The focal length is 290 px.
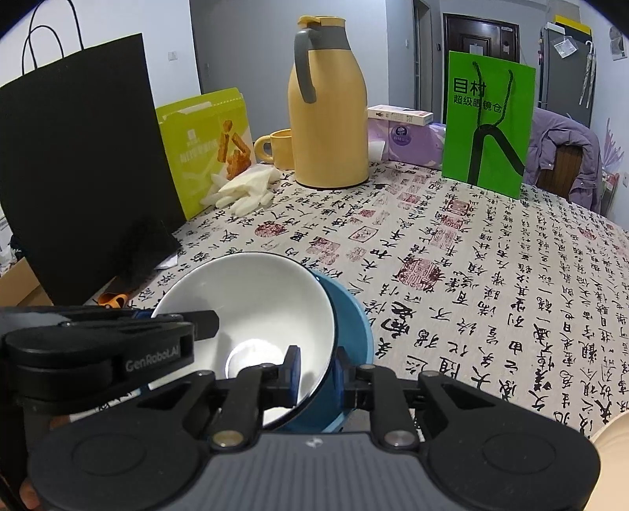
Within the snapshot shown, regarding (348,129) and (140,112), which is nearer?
(140,112)

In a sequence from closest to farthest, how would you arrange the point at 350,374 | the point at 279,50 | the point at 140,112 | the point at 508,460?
the point at 508,460 < the point at 350,374 < the point at 140,112 < the point at 279,50

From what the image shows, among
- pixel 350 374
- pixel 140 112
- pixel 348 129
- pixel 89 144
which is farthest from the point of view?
pixel 348 129

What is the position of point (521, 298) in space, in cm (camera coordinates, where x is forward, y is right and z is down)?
(27.0, 23.2, 1.7)

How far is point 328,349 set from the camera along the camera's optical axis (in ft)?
0.466

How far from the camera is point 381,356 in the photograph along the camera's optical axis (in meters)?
0.238

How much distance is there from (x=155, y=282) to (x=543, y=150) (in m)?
1.308

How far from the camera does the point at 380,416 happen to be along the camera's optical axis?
0.067m

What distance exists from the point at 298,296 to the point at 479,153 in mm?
516

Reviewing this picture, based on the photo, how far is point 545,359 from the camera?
0.682 feet

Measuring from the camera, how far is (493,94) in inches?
14.84

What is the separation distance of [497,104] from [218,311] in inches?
22.36

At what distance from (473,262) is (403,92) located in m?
3.102

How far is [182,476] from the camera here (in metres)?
0.042

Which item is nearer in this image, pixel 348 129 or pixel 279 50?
pixel 348 129

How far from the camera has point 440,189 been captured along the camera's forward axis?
48.5 centimetres

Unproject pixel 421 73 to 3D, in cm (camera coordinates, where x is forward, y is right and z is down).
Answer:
(290.1, 139.4, -275.2)

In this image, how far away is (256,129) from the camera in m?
3.343

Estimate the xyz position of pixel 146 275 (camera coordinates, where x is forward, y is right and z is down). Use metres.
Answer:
(0.337, -0.219, -0.011)

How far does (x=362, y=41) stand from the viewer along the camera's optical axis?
2.028 m

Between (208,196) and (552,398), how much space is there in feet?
1.807

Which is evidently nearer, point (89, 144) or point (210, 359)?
point (210, 359)

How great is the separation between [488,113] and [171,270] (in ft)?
1.964
